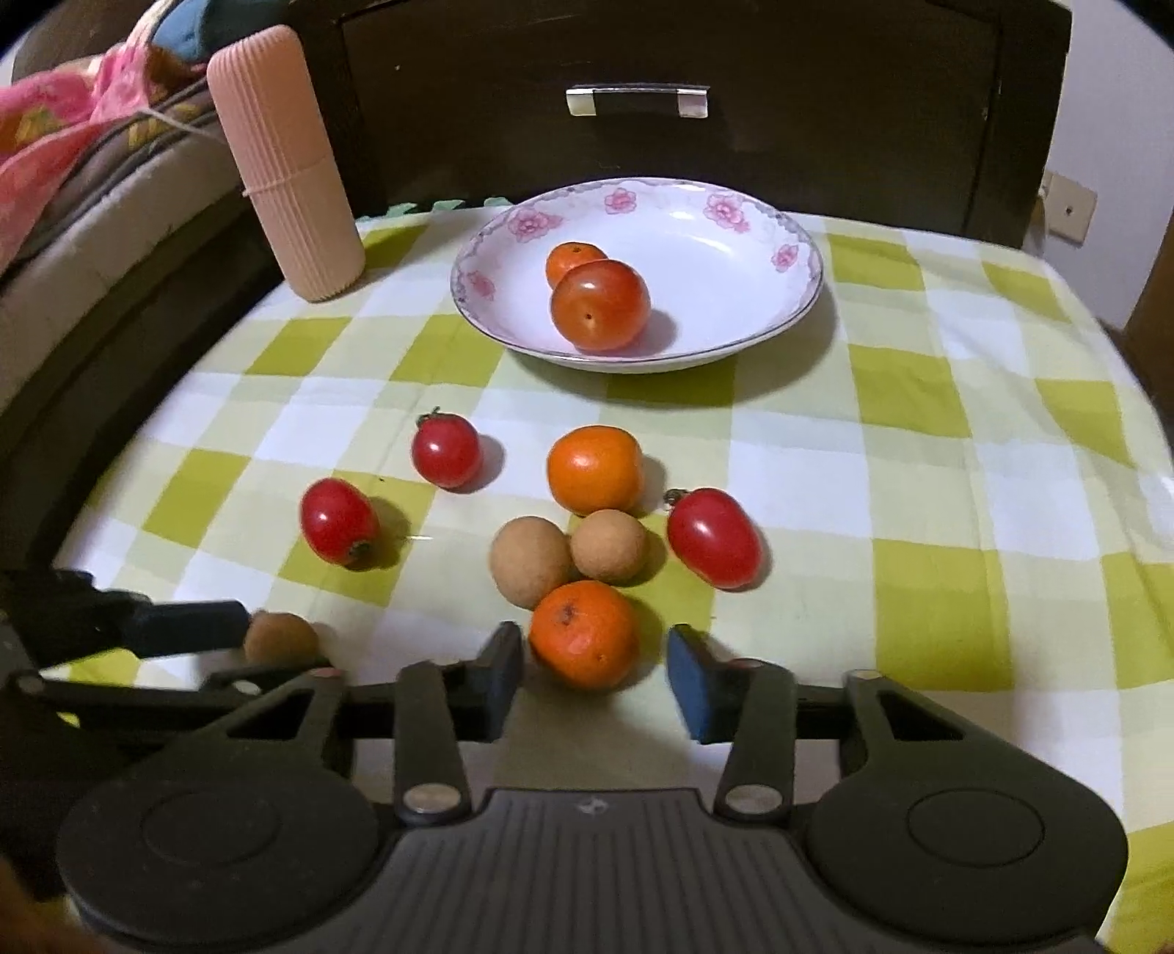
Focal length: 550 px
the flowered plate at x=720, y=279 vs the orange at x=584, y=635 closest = orange
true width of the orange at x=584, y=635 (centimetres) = 3.3
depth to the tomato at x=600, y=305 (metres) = 0.215
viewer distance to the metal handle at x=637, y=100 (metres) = 0.270
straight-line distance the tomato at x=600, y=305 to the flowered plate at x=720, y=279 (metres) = 0.094
